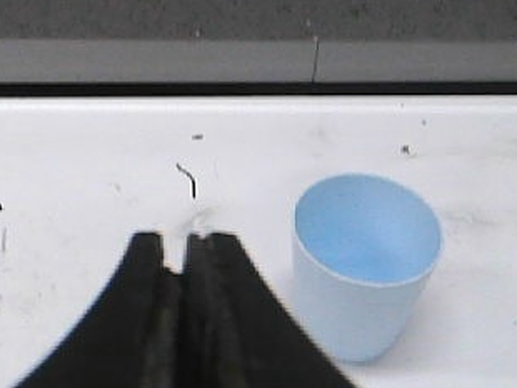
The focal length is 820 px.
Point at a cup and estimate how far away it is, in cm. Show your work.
Location: (367, 242)
Endpoints: (367, 175), (367, 360)
Apparent size = 360 - 175 = 185 px
Actual size ≈ 10.0 cm
Distance = focal length × actual size / apparent size = 820 × 10.0 / 185 = 44.3 cm
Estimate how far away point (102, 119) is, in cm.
60.3
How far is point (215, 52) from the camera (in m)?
0.60
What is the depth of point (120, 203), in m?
0.54
